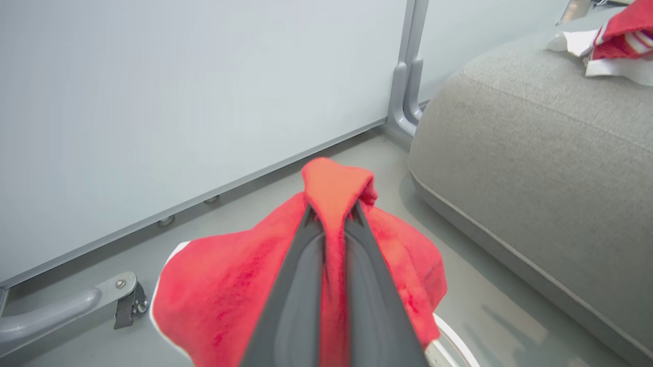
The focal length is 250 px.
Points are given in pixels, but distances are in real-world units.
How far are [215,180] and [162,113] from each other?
0.177 meters

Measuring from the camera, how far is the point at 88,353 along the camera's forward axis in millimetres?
387

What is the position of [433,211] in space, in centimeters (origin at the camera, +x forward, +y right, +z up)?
(58.8, 25.3, -8.5)

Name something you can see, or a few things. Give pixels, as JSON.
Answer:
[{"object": "red garment", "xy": [219, 286]}]

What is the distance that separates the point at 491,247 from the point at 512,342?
0.511ft

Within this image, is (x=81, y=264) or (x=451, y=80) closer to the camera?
(x=451, y=80)

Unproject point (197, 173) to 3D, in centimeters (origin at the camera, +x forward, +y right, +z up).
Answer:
(49.9, -26.2, 0.3)

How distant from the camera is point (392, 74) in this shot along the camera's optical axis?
66.2 cm

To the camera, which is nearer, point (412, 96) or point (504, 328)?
point (504, 328)

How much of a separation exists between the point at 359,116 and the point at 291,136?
8.25 inches

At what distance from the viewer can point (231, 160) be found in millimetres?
530

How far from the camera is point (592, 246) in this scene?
295mm

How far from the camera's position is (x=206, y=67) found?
0.399 m

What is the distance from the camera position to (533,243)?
358mm

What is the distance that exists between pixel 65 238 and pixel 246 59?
0.453 m

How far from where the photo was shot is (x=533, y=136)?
316 millimetres

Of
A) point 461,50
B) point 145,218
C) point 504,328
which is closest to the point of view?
point 504,328

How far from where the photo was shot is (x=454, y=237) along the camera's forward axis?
0.537m
